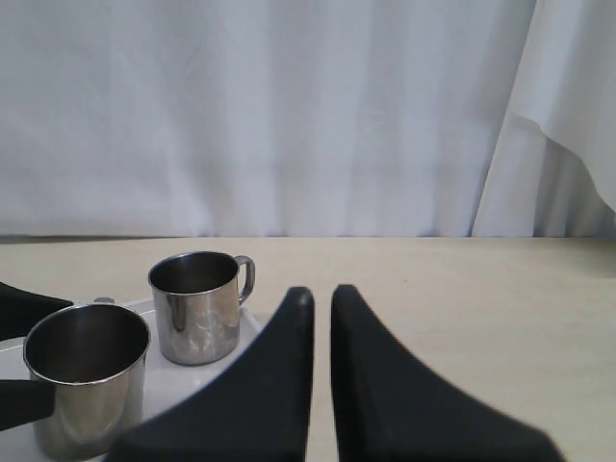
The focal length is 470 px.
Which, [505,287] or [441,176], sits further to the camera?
[441,176]

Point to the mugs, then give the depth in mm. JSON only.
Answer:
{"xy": [197, 308], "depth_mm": 418}

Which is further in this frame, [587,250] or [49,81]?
[587,250]

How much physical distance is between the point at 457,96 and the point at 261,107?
27.4 cm

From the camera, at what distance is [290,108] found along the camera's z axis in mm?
651

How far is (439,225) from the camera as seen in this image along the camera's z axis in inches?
29.53

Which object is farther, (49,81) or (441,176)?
(441,176)

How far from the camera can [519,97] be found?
66.9 cm

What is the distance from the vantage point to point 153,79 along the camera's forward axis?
2.022ft

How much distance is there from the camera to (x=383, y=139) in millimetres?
681

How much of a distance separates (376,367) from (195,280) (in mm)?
425

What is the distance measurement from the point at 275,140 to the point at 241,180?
3.12 inches

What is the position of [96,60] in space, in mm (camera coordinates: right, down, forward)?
(-262, -190, 597)

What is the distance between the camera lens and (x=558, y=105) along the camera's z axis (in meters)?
0.670

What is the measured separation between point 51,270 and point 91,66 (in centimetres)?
26.2

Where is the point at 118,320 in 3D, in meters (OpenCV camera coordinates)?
(-0.138, 0.080, 0.351)

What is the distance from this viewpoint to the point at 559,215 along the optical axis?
0.764 meters

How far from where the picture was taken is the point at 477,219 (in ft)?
2.461
